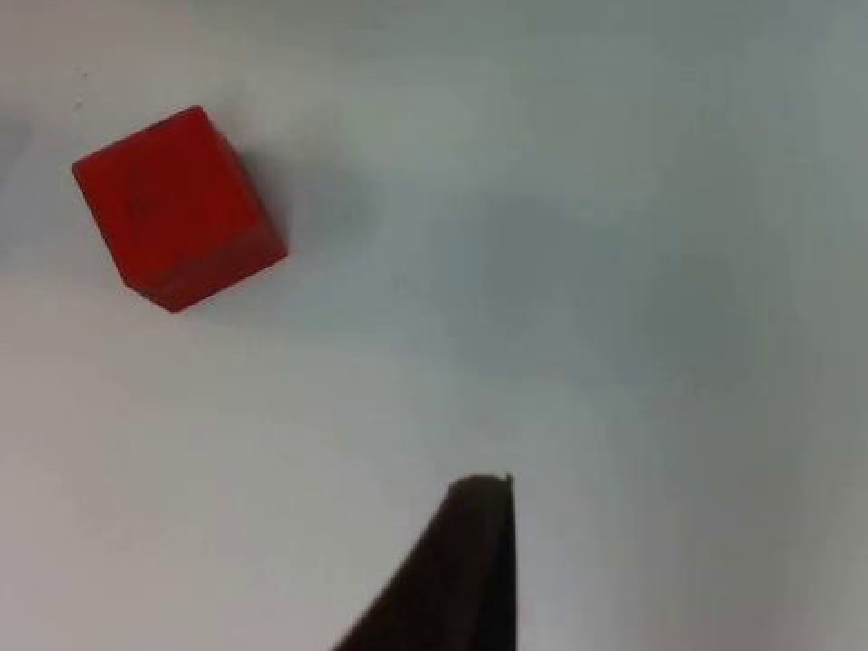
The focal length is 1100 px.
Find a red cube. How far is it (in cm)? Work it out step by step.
Pixel: (176, 205)
Edge pixels: (139, 132), (219, 290)
Size in the image = sqrt((219 - 139)^2 + (290 - 132)^2) = 177 px
Actual size: about 6.5 cm
Distance from the camera = focal length * actual size / size in the image = 1100 * 6.5 / 177 = 40.4 cm
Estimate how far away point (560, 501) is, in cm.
40.2
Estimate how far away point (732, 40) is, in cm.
45.4
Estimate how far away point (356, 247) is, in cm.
42.8
